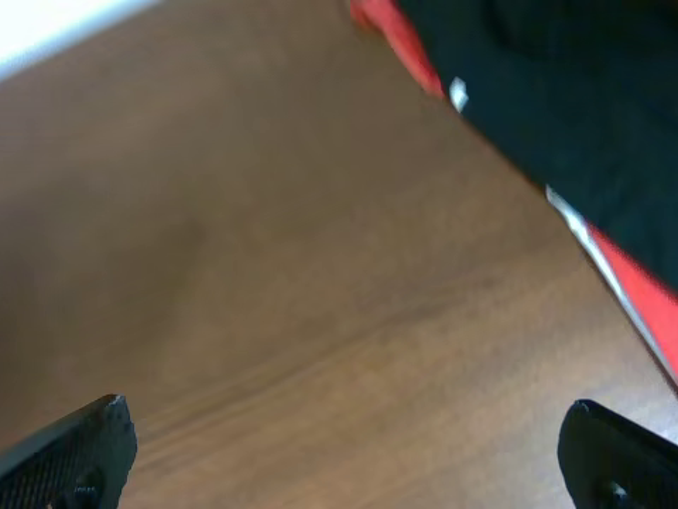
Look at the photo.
**In this image, is pixel (454, 488) over 72cm away from the camera?**
no

**In this image, is pixel (442, 28) over 79cm away from the camera?**
no

**In this image, is pixel (31, 389) over 90cm away from the camera?**
no

**In this image, is pixel (324, 423) over 40cm away from the camera?**
no

**In this image, is pixel (17, 109) over 100cm away from the camera?**
no

**In this image, is pixel (280, 225) over 100cm away from the camera?**
no

**What's the camera's distance to pixel (86, 50)?**
48.2cm

**How far from pixel (442, 28) is pixel (17, 109)?**
43.2cm

